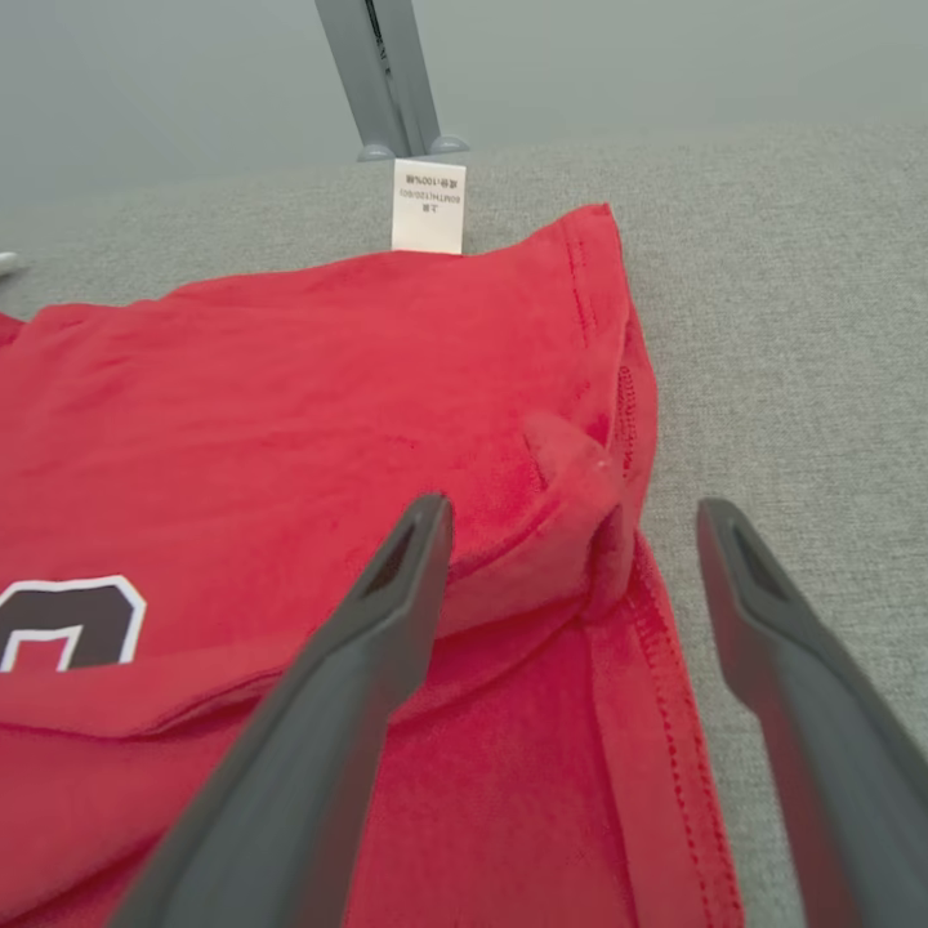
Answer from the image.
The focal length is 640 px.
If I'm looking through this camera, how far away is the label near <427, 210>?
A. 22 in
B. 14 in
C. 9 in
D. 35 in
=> C. 9 in
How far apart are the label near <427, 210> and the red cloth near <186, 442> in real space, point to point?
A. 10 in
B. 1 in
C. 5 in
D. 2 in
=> C. 5 in
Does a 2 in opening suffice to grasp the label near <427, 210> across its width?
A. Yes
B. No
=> A. Yes
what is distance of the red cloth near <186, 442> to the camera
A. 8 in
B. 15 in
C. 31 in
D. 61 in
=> A. 8 in
